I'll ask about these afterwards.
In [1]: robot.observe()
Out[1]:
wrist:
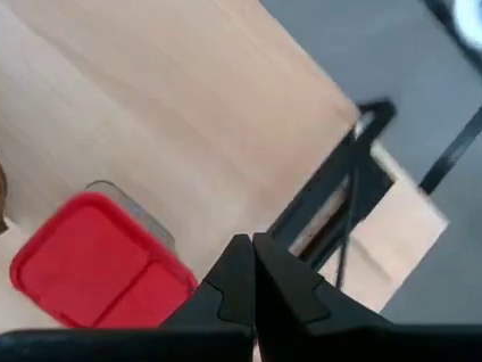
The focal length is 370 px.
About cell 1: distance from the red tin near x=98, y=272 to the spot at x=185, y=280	0.04 metres.
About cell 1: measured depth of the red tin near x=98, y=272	0.14 metres.
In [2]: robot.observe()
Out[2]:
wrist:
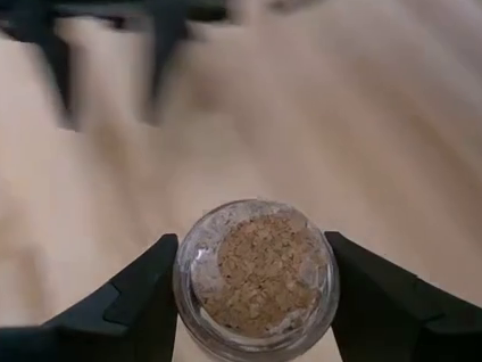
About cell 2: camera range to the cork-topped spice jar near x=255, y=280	0.08 metres.
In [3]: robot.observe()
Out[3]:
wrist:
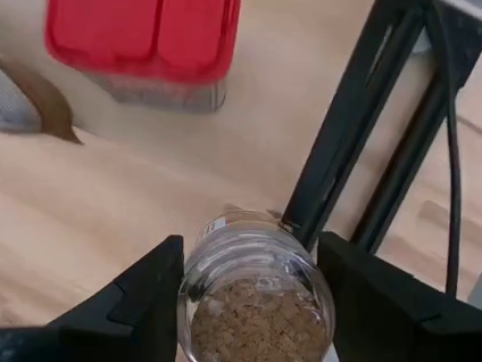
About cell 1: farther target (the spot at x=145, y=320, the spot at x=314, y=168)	The spot at x=314, y=168.
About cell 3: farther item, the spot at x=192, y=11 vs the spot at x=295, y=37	The spot at x=295, y=37.
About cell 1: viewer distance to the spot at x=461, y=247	1.59 metres.
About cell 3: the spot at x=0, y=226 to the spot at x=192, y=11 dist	0.32 metres.
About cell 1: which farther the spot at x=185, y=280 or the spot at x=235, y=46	The spot at x=235, y=46.
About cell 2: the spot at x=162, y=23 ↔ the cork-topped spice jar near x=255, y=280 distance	0.20 metres.
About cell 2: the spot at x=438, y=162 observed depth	0.28 metres.
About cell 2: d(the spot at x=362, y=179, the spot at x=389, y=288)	0.21 metres.
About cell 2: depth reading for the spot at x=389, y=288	0.07 metres.
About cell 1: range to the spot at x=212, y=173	0.23 metres.
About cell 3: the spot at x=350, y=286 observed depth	0.08 metres.
